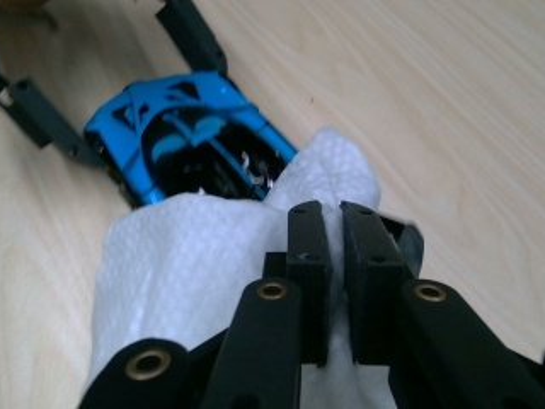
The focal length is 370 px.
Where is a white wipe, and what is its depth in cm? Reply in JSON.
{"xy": [188, 246], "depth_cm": 9.1}
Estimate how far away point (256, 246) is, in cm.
9.3
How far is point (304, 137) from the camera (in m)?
0.185
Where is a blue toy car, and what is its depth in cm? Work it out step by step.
Position in the image: (183, 138)
Endpoints: (91, 143), (278, 132)
Span in pixels = sqrt((278 - 91)^2 + (143 - 132)^2) = 187 px
True span: about 7.5 cm
Distance = focal length * true span / span in pixels = 370 * 7.5 / 187 = 14.8 cm
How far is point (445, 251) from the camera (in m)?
0.160
